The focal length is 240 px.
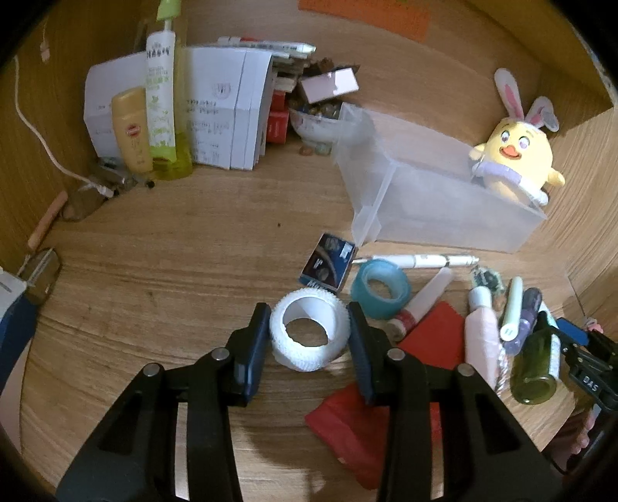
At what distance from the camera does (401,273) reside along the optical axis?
0.156 metres

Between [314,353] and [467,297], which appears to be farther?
[467,297]

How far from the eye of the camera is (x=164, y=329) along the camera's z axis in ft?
0.389

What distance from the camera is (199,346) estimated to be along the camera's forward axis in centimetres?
11.7

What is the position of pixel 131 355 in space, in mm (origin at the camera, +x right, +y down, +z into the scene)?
(-105, 63, 101)

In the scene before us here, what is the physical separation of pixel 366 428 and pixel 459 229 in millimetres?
193

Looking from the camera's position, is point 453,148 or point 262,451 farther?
point 453,148

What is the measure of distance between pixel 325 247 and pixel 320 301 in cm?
6.3

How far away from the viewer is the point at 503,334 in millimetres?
128

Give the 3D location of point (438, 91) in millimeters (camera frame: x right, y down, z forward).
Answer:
(233, -285, 310)

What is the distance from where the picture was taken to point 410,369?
65mm

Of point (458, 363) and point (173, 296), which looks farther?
point (173, 296)

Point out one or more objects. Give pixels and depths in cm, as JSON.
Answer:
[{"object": "white tape roll", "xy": [305, 356], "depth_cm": 10.1}, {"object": "white pen", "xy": [417, 260], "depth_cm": 17.9}, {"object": "red pouch", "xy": [425, 340], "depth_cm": 12.4}, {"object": "blue box", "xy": [328, 266], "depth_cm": 16.4}, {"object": "teal tape roll", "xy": [380, 288], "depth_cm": 16.6}]

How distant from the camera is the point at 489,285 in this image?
16.9 centimetres

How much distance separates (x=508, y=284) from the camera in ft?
0.637

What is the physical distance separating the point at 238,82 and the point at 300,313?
0.676 feet

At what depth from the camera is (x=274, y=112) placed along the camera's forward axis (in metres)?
0.251

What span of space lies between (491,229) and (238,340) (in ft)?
0.831
